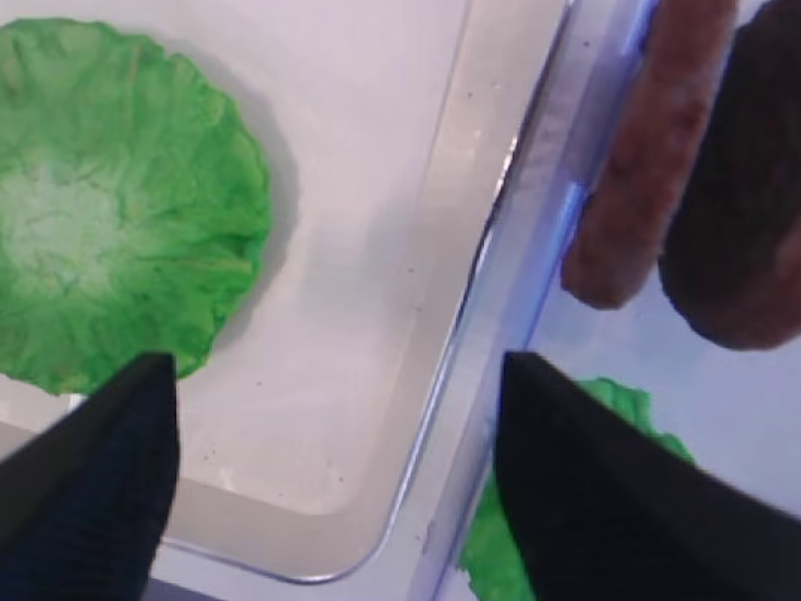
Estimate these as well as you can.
Which way should I jog the tool to line it up with the bright green lettuce leaf at (84, 205), left or right?
left
how far forward must the claw go to be level with the bright green lettuce leaf at (84, 205)
In m, please. A rough figure will do. Digits only.
0.11
